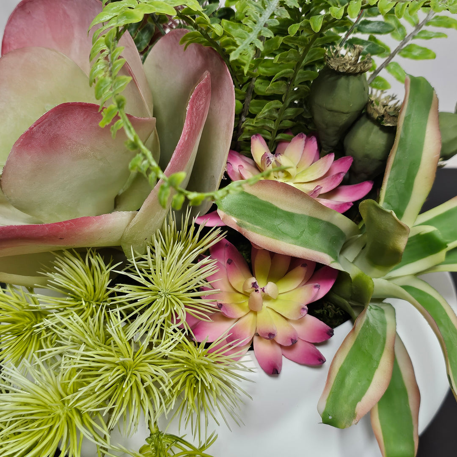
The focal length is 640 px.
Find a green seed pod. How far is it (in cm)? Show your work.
Pixel: (338, 97)
Endpoints: (323, 150), (357, 46)
Apparent size = √((357 - 323)² + (150 - 46)²) = 109 px
True size ≈ 7.8 cm
Distance from the camera = focal length × true size / apparent size = 640 × 7.8 / 109 = 45.8 cm
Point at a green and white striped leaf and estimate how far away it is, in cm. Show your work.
Pixel: (412, 153)
Endpoints: (403, 221), (424, 79)
Apparent size = √((424 - 403)² + (221 - 79)²) = 144 px
True size ≈ 10.2 cm
Distance from the camera = focal length × true size / apparent size = 640 × 10.2 / 144 = 45.3 cm
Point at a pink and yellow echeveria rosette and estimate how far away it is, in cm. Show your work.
Pixel: (267, 305)
Endpoints: (209, 276), (330, 337)
Apparent size = √((330 - 209)² + (337 - 276)²) = 136 px
True size ≈ 9.5 cm
Distance from the camera = focal length × true size / apparent size = 640 × 9.5 / 136 = 44.7 cm
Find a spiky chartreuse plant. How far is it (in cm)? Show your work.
Pixel: (168, 280)
Endpoints: (131, 337), (200, 227)
Apparent size = √((200 - 131)² + (337 - 227)²) = 130 px
True size ≈ 8.6 cm
Distance from the camera = focal length × true size / apparent size = 640 × 8.6 / 130 = 42.3 cm
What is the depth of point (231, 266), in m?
0.45
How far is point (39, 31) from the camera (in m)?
0.43
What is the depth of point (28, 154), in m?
0.37
